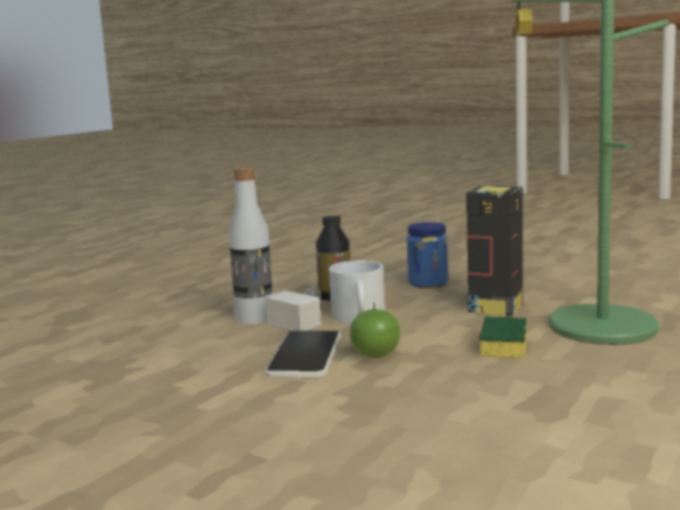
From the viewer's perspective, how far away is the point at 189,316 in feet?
4.10

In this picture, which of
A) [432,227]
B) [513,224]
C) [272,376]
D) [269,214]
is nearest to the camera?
[272,376]

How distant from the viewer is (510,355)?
1008mm

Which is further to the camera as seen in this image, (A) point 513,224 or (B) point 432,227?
(B) point 432,227

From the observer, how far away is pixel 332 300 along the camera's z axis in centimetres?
119.0

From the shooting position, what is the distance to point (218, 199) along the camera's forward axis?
7.956 feet

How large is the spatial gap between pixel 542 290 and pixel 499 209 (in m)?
0.22

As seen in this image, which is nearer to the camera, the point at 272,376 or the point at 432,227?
the point at 272,376

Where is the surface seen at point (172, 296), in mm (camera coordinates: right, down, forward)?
(-288, 71, 1368)

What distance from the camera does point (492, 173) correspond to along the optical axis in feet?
8.74

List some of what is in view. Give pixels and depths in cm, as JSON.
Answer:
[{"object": "phone", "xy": [303, 354], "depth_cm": 103.4}, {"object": "block", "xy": [293, 312], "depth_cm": 114.2}, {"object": "bottle", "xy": [330, 252], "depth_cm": 127.4}, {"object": "sponge", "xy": [503, 337], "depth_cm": 100.6}]

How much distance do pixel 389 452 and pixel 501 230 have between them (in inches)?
18.55

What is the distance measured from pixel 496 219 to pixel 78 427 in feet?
2.06

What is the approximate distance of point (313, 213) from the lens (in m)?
2.10

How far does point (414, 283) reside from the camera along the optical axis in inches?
52.84

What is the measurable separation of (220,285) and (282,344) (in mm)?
382

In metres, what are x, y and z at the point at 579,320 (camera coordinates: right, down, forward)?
(0.327, 0.089, 1.095)

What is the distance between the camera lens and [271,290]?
1.21m
